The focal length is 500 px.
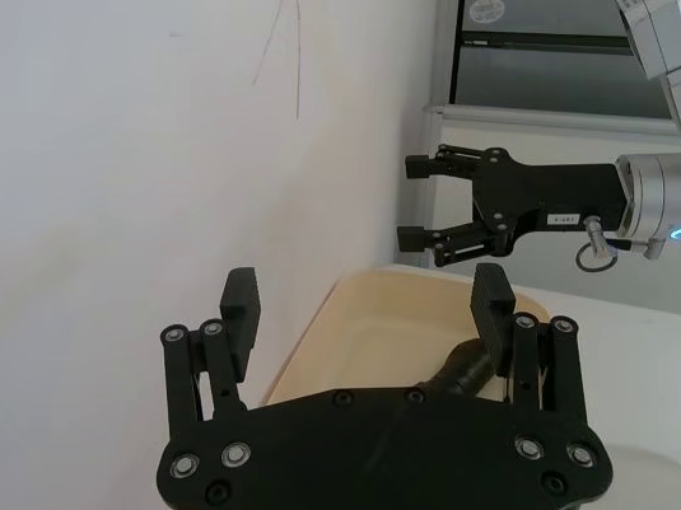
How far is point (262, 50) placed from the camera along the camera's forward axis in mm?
381

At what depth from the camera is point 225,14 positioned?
0.33 meters

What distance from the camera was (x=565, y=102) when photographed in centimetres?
109.0

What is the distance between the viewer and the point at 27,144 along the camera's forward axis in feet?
0.72

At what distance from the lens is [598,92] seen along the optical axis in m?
1.06

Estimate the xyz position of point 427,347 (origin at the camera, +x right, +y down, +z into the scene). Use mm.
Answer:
(107, 115, 624)

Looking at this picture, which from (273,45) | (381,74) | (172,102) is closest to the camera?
(172,102)

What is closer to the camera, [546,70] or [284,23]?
[284,23]

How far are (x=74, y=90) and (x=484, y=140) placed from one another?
788 mm

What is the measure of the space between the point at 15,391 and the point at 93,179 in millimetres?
106

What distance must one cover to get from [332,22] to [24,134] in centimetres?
36.3

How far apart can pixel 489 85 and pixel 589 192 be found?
0.87m

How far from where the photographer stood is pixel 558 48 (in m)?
1.05

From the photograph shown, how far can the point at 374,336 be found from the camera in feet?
2.10

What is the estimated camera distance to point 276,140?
1.443ft

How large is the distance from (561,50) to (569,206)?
0.88m

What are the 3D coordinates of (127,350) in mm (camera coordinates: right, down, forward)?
(-129, 58, 311)

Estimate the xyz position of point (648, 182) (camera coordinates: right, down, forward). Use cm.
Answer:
(20.7, -4.9, 32.6)

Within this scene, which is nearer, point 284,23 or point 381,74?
point 284,23

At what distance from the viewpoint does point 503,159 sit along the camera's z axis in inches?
14.26

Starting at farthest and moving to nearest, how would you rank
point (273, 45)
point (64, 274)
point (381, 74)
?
point (381, 74) > point (273, 45) > point (64, 274)

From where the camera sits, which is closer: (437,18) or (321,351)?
(321,351)

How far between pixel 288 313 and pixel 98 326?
263 millimetres
